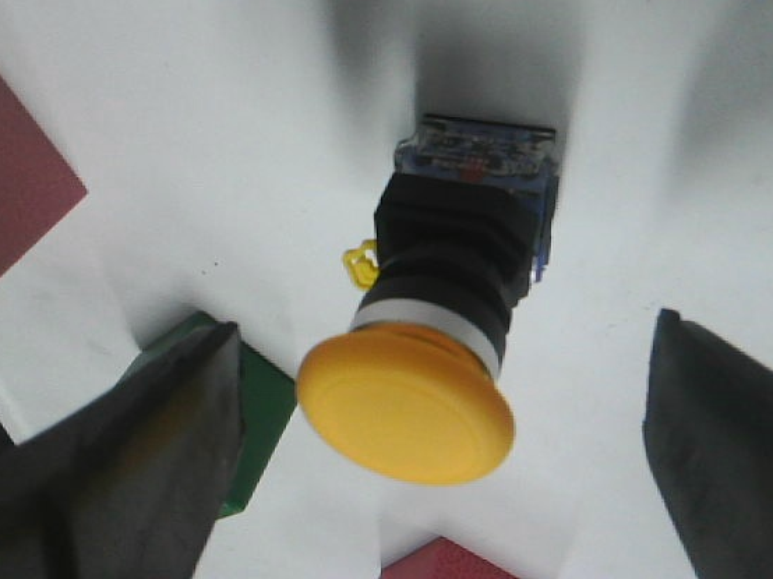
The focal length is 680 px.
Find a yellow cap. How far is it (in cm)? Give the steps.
Pixel: (399, 396)
Endpoints: (301, 366), (513, 437)
Size in the image = √((513 − 301)² + (437 − 366)²) = 224 px
True size ≈ 3.5 cm
Distance = focal length × true size ÷ size in the image = 680 × 3.5 ÷ 224 = 10.6 cm
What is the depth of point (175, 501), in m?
0.087
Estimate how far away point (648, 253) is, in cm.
16.9
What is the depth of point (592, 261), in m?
0.176
